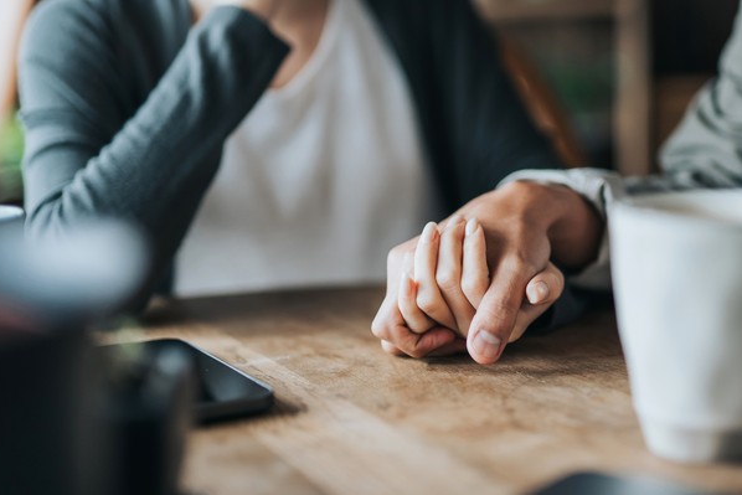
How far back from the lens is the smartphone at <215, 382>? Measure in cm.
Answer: 69.7cm
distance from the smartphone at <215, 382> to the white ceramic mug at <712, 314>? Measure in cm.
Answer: 25.9cm
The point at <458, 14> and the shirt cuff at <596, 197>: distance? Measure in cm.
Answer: 44.2cm
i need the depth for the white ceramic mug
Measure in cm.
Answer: 56.8cm
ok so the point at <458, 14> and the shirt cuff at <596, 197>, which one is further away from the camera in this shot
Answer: the point at <458, 14>
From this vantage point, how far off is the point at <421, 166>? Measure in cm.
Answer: 129.1cm
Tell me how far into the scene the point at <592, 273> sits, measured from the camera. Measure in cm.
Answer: 88.0cm
